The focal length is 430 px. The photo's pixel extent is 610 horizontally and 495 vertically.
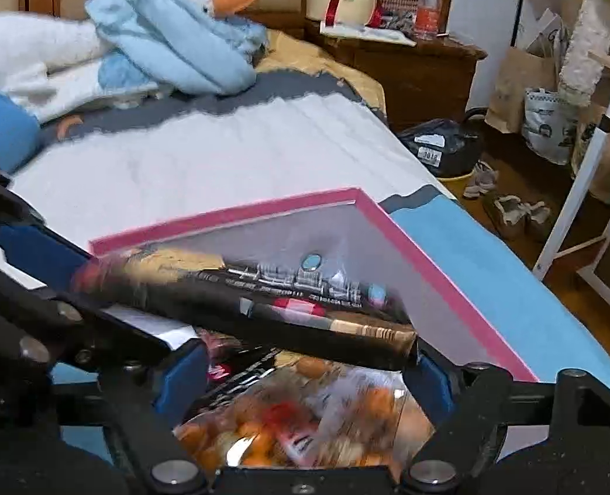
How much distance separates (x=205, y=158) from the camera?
588 mm

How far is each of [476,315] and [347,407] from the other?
0.10 meters

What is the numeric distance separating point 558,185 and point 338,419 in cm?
166.3

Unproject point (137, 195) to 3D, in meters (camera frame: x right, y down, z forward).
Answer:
(-0.208, -0.065, 0.511)

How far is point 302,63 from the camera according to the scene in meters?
0.92

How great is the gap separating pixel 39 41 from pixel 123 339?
85.2 cm

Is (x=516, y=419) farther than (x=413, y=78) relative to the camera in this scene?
No

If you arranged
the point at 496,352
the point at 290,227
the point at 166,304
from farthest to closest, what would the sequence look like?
the point at 290,227 → the point at 496,352 → the point at 166,304

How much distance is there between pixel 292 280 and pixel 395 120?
1.03 metres

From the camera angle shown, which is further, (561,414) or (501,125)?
(501,125)

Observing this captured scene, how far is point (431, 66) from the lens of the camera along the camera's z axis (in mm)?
1024

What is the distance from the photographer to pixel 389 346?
12.6 cm

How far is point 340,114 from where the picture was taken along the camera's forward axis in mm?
735

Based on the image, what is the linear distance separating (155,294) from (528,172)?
1712mm

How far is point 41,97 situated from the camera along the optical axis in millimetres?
657

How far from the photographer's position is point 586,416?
0.07 metres

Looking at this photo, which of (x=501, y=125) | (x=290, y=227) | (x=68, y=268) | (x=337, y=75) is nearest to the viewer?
(x=68, y=268)

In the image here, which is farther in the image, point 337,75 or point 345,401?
point 337,75

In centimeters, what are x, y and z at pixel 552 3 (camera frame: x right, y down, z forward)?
(99.4, -98.0, 133.9)

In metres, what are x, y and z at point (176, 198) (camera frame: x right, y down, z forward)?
(-0.157, -0.059, 0.514)

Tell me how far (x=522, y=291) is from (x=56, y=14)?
1.09 m

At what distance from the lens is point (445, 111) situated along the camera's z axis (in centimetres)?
112.5

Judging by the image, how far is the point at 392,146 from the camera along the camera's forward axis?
2.204ft
